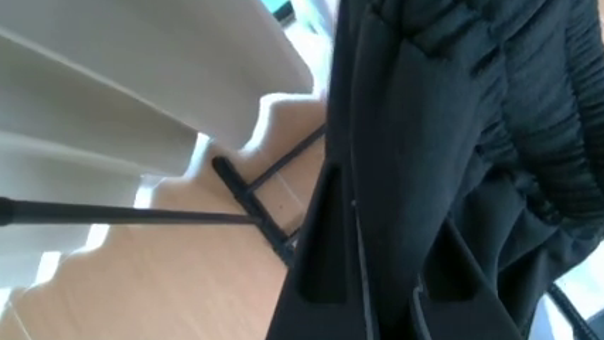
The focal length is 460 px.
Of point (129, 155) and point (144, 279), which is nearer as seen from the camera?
point (129, 155)

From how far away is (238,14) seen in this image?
2.616 ft

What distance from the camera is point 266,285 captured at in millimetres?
1188

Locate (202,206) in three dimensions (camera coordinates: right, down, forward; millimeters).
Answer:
(-260, 96, 1242)

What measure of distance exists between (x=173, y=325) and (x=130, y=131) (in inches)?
22.57

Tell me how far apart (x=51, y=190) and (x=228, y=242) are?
44.0cm

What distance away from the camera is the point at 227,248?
1229 mm

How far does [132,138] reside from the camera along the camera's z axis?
95.6cm

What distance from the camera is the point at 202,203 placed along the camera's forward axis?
4.078ft

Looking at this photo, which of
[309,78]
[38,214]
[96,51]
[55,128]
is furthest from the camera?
[309,78]

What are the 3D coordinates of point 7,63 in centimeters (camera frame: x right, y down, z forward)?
(-36.2, -13.2, 59.9)

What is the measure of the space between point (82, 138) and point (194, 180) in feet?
1.500

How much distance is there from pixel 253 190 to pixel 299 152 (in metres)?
0.154

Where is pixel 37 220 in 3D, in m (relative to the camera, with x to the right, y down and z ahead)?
(-0.261, 0.050, 0.474)

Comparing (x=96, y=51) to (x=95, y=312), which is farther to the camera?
(x=95, y=312)

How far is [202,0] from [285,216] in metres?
0.606

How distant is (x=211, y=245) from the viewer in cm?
124.2

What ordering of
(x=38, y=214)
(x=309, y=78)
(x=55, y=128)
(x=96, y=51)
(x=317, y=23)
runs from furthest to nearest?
(x=309, y=78), (x=317, y=23), (x=55, y=128), (x=96, y=51), (x=38, y=214)

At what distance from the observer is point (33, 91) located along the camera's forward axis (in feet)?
2.176

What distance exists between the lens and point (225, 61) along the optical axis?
0.959 metres

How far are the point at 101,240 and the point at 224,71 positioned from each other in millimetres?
664

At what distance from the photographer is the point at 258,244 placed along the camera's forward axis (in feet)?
3.960

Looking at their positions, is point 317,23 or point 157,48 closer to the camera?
point 157,48
